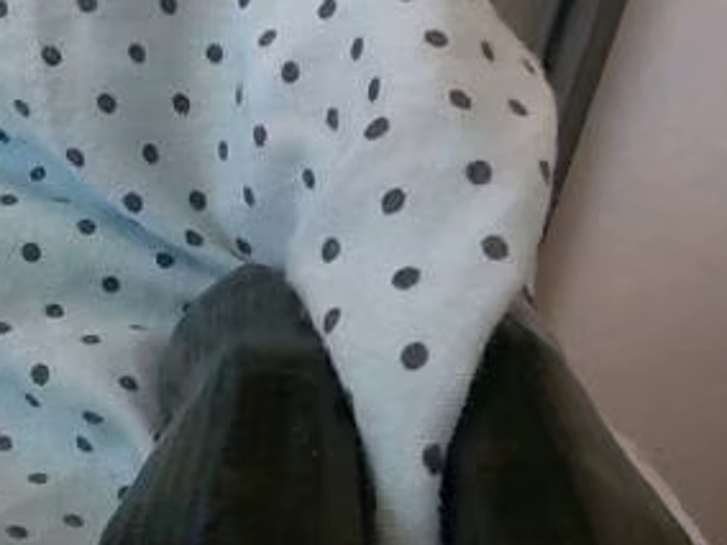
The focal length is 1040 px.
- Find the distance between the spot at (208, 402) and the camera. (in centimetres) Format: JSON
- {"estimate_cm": 6.6}
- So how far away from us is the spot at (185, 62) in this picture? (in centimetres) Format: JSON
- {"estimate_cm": 10.6}
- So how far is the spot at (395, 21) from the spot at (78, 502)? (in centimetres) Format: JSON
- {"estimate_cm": 5.0}
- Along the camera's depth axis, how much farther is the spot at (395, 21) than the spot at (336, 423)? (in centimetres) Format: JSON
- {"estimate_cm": 2.4}
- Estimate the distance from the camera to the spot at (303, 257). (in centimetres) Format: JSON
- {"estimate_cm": 8.1}
